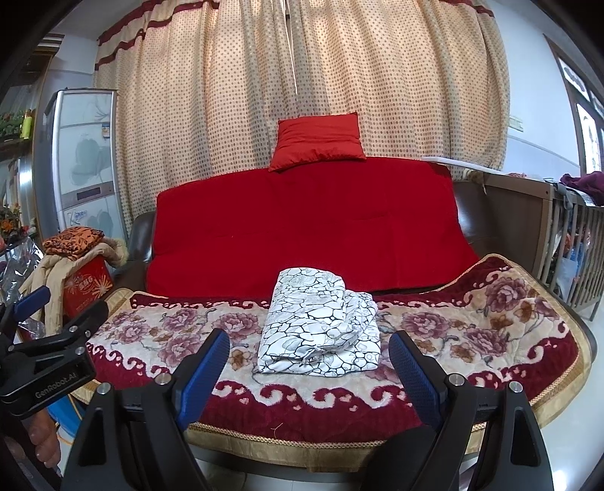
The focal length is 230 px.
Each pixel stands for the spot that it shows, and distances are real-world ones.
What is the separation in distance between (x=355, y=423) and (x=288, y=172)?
888 mm

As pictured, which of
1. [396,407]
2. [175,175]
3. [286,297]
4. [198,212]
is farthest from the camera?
[175,175]

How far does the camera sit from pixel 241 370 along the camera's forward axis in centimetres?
46.4

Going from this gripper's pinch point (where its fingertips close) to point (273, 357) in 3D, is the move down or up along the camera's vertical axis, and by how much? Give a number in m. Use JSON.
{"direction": "down", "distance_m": 0.135}

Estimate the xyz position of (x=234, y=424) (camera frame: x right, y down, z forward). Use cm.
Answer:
(-13.7, 30.2, 35.0)

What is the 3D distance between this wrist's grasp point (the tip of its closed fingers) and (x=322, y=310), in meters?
0.35

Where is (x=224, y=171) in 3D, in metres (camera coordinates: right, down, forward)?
(-0.434, -0.501, 1.107)

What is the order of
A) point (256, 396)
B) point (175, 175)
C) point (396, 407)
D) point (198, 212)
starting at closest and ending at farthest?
point (396, 407) → point (256, 396) → point (198, 212) → point (175, 175)

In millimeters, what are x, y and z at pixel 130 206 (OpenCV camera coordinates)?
(-1176, -399, 1181)

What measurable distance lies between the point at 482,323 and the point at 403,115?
3.264ft

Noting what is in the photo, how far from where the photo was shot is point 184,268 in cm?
87.5

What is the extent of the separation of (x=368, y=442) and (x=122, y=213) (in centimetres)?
170.4

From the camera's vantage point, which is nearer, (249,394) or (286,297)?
(249,394)

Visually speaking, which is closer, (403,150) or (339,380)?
(339,380)

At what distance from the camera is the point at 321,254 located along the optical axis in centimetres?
80.9

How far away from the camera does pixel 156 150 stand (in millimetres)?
1040

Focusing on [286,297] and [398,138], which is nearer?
[286,297]

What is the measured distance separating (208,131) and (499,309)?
1.46 meters

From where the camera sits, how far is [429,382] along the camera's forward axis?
0.07 metres

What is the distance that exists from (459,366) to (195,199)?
1.15 m

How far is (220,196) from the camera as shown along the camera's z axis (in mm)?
936

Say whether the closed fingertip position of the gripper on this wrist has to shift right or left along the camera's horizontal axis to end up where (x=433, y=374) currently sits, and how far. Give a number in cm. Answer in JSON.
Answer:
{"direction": "right", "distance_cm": 5.2}

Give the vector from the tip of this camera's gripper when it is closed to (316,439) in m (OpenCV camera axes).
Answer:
(0.017, 0.268, 0.194)

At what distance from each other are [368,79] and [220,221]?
104.5cm

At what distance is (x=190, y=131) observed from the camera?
1.01m

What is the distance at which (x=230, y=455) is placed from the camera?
1.189 ft

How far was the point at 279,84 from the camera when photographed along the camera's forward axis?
950 mm
